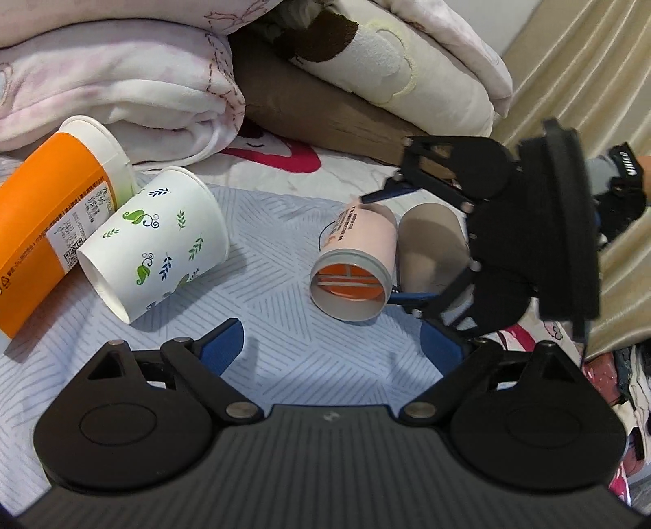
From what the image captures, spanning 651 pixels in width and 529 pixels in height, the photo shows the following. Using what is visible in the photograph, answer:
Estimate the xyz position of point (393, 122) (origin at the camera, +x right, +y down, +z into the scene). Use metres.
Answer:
(0.113, -0.226, 0.497)

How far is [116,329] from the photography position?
0.144 meters

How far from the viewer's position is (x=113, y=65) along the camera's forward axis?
160mm

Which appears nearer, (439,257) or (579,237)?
(579,237)

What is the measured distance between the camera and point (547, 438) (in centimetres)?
4.1

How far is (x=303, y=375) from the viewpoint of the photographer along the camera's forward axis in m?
0.191

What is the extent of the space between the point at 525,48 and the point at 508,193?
4.126 feet

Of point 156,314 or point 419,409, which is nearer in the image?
point 419,409

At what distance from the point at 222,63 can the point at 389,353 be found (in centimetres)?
31.5

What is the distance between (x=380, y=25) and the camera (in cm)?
32.9

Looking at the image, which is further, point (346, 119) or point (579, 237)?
point (346, 119)

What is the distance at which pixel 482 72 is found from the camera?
484mm

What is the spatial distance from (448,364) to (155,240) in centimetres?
15.1

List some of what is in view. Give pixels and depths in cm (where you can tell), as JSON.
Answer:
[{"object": "pink cup", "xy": [360, 252], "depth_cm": 21.4}, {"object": "white paper cup", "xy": [156, 244], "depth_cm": 14.0}, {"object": "orange canister", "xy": [53, 211]}]

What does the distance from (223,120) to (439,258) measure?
9.84 inches

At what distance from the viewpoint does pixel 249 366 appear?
17.7 centimetres

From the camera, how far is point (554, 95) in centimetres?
79.2

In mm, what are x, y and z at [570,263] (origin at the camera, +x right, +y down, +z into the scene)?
(104, 6, 101)
